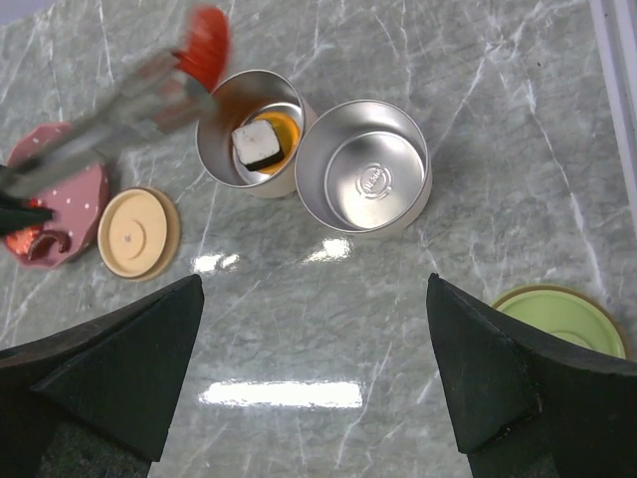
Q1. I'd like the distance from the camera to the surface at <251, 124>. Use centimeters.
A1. about 38.1 cm

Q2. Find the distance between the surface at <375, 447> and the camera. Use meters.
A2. about 0.365 m

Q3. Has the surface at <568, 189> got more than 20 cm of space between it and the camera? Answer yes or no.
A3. yes

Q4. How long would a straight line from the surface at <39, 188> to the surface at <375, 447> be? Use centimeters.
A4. about 35.8 cm

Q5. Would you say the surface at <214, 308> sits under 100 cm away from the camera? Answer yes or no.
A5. yes

